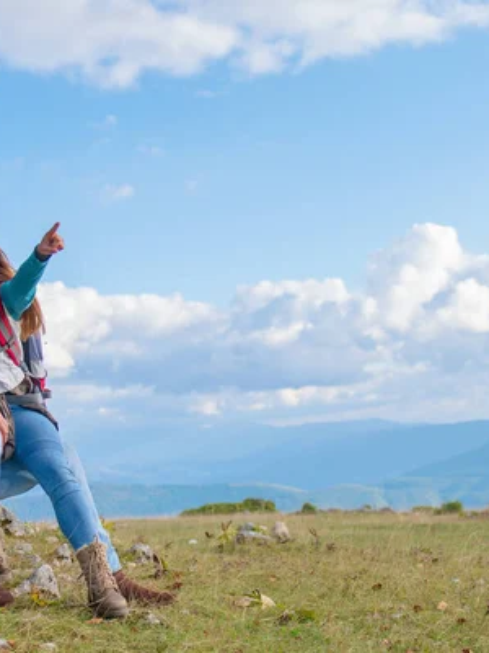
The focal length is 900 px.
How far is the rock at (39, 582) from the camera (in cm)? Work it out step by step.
Endpoints: (14, 590), (59, 590)
Actual size ≈ 36.9 cm
Apparent size = 59 - 14 = 45 px
Distance from the camera = focal length × actual size / apparent size = 900 × 36.9 / 45 = 738.0 cm
